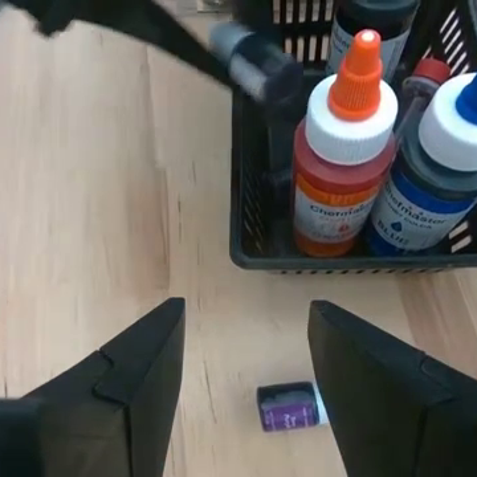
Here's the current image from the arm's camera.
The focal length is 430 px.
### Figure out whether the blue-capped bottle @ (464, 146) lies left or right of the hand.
Right, as far as I can tell.

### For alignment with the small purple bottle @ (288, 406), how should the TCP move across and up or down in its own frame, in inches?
The alignment correction needed for the small purple bottle @ (288, 406) in the gripper's frame is 0.8 in right and 2.9 in down.

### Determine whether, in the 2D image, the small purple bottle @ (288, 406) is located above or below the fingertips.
In the 2D image, the small purple bottle @ (288, 406) is below the fingertips.

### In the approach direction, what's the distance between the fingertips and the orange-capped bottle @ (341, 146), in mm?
Around 39 mm forward.

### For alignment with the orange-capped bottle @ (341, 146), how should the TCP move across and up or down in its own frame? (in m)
It's 0.028 m right and 0.036 m up in the gripper's frame.

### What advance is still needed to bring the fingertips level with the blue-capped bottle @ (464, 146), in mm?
The blue-capped bottle @ (464, 146): 33 mm.

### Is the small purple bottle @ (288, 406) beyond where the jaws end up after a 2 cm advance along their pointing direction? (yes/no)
yes

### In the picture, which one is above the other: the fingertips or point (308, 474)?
The fingertips appear above point (308, 474) in the picture.

